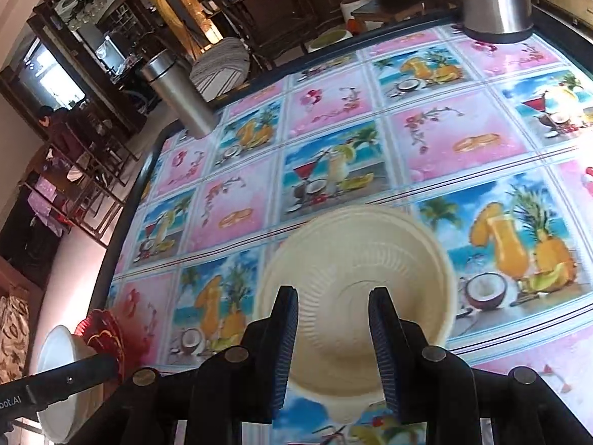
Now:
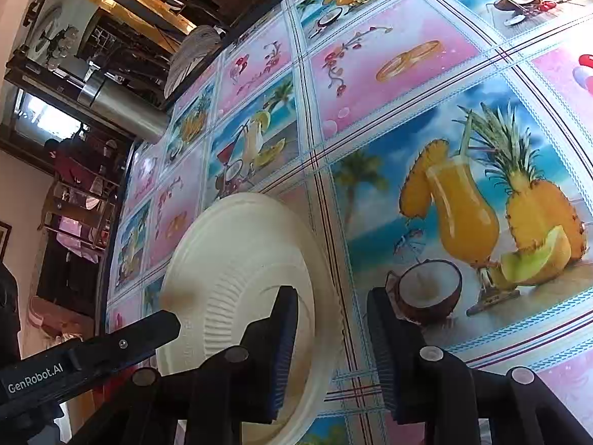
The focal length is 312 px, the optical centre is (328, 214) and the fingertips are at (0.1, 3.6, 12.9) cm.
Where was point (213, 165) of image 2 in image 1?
[289, 176]
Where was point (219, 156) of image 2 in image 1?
[297, 170]
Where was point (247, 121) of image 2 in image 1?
[329, 149]
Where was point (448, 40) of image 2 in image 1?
[505, 136]
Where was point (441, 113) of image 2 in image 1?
[499, 185]
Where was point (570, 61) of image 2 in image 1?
[580, 170]
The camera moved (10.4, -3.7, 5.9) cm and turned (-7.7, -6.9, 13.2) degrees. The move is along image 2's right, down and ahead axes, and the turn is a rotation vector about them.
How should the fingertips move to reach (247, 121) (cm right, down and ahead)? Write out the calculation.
Match in image 1: (329, 149)
Lens distortion: small
With the camera's turn undone = (329, 149) rotated by (7.7, 6.9, -13.2) degrees = (347, 101)
Disparity in x = 347 - 247 = 100 px
Pixels from centre = 347 - 328 = 19 px
Depth = (focal length * move right - pixels from centre * move ahead) / disparity = (312 * 10.4 - 19 * 5.9) / 100 = (3244.8 - 112.1) / 100 = 3132.7 / 100 = 31.3 cm
Right of the camera ≈ -8.6 cm
Down from the camera ≈ -9.9 cm
Offset = (right, down, depth) - fingertips = (-8.6, -9.9, 31.3) - (0.1, 3.6, 12.9) = (-8.7, -13.5, 18.4) cm
Between the fingers? no
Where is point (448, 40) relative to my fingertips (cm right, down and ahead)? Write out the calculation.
Match in image 1: (505, 136)
Lens distortion: too large to triangulate
Depth by eye ≈ 18.4 cm
Right of the camera ≈ 8.5 cm
Down from the camera ≈ -12.3 cm
Offset = (right, down, depth) - fingertips = (8.5, -12.3, 18.4) - (0.1, 3.6, 12.9) = (8.4, -15.9, 5.5) cm
Between the fingers? no
